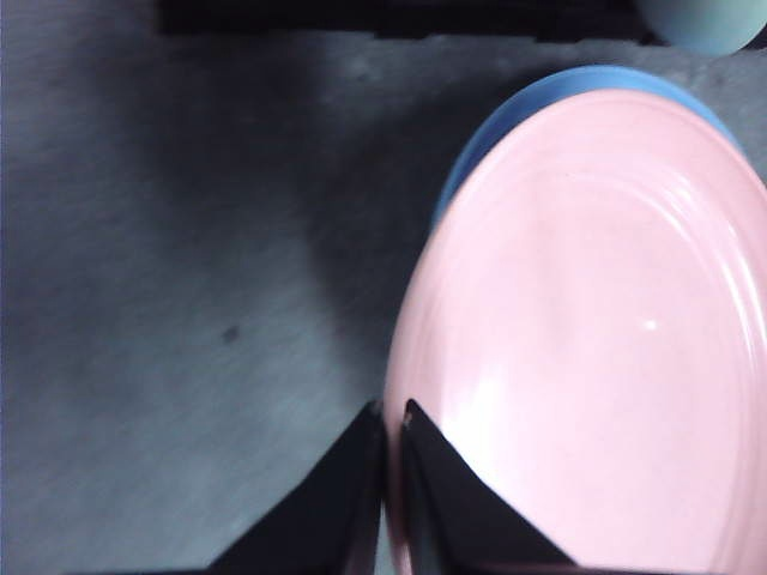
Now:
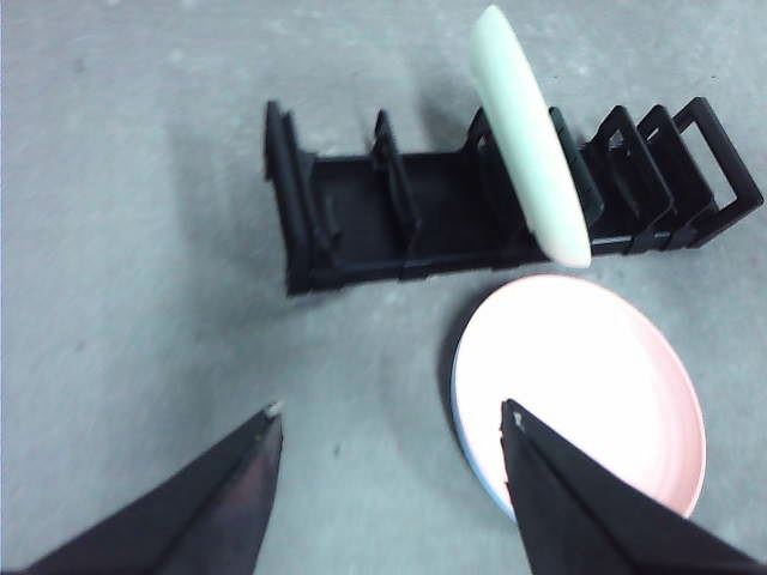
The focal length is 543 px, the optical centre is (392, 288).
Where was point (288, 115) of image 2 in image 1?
out of view
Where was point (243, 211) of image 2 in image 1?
out of view
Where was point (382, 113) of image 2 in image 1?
out of view
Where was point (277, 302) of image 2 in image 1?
[137, 43]
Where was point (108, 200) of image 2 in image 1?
out of view
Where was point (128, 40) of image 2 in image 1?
out of view
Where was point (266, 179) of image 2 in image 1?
out of view
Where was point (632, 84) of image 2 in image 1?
out of view
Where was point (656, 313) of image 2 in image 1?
[752, 149]
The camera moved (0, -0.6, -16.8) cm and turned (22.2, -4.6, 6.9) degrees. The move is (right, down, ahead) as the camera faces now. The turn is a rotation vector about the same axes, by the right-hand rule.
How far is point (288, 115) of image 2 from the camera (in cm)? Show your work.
Same point in image 1: out of view, so can't triangulate
Depth ≈ 37.9 cm
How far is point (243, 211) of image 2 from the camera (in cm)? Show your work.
Same point in image 1: out of view, so can't triangulate
Depth ≈ 42.9 cm
